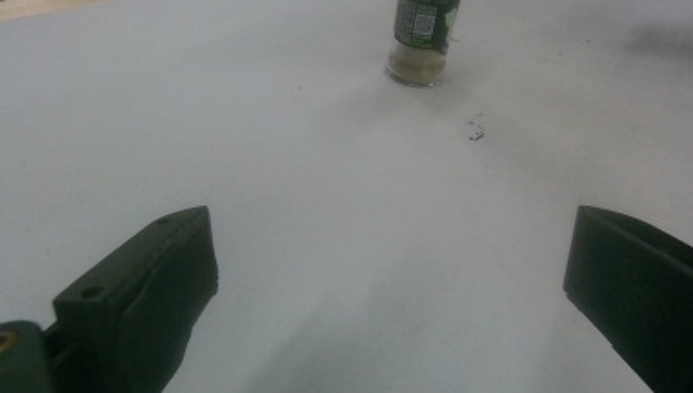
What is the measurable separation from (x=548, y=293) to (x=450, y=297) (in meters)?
0.04

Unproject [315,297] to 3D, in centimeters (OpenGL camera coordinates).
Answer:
(-1.2, -3.9, -15.3)

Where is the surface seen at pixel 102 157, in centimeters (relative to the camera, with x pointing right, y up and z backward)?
(-12.3, 2.0, -20.0)

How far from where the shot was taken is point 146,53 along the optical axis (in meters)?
0.27

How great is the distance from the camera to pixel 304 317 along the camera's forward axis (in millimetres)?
148

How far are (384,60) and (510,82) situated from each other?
91 mm

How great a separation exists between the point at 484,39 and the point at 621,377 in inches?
10.63

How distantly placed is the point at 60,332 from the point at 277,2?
0.35 m

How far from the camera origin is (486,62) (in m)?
0.30

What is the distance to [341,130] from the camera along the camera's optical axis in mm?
228

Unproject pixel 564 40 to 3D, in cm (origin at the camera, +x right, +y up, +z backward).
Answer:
(18.7, 13.3, -33.4)

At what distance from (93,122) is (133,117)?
0.02m

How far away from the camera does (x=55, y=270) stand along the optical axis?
15.4 centimetres

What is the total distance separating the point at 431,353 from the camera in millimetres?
141

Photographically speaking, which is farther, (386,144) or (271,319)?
(386,144)

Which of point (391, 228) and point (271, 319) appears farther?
point (391, 228)

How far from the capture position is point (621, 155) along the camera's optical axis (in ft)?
0.75

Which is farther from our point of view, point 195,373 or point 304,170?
point 304,170

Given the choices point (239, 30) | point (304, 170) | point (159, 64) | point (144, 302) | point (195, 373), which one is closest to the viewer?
point (144, 302)

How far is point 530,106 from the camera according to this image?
0.26m

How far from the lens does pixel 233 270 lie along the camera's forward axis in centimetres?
16.0

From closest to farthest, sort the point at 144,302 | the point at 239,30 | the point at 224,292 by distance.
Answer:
the point at 144,302 < the point at 224,292 < the point at 239,30

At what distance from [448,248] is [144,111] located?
18.4 centimetres
